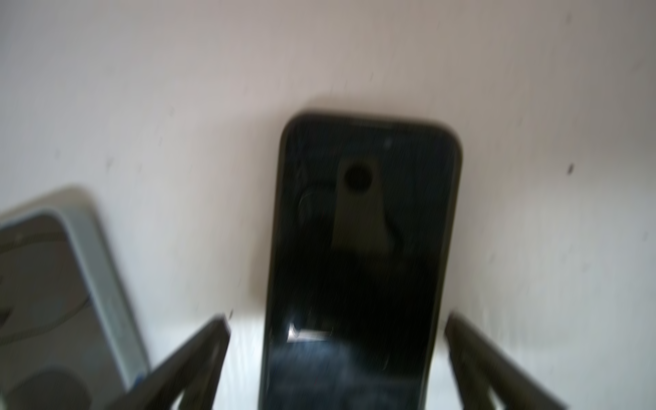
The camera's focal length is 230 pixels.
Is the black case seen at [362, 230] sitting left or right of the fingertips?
right
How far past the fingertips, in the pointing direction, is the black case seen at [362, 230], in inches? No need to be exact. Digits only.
1
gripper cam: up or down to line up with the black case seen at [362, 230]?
up
